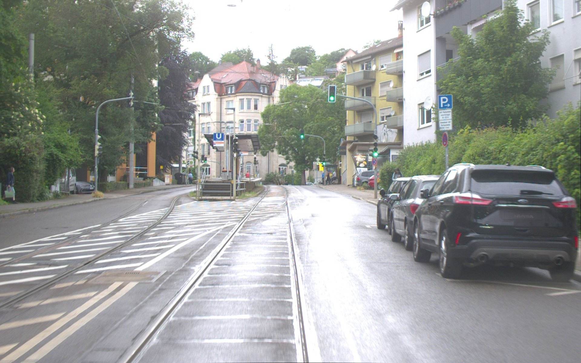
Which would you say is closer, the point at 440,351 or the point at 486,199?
the point at 440,351

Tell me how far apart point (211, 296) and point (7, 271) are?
187 inches

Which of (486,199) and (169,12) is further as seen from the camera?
(169,12)

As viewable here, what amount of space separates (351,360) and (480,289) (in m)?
5.90

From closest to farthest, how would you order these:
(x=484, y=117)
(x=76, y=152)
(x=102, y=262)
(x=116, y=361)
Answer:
(x=116, y=361)
(x=102, y=262)
(x=484, y=117)
(x=76, y=152)

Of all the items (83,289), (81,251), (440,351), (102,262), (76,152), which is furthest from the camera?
(76,152)

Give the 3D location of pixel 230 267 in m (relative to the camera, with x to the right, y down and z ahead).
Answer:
(-0.94, 1.43, 16.65)

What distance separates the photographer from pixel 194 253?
19.2 m

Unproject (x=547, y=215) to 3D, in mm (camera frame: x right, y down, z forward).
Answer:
(3578, 515, 14317)

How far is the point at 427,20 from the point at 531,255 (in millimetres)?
45536

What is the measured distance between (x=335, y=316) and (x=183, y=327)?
1.84 meters

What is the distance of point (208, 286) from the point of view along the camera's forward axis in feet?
46.1

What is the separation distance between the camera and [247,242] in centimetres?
2201

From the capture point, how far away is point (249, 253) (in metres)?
19.4

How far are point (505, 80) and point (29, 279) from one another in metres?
29.8

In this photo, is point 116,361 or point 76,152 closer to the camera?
point 116,361

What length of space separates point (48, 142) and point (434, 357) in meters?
44.5

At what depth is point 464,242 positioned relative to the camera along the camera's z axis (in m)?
14.7

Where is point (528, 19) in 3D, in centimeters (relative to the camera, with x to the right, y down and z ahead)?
(969, -637, 4193)

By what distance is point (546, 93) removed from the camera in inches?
1629

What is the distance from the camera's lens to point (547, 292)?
14.4 m

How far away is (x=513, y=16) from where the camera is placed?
4203 centimetres

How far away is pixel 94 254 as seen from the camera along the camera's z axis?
18955mm
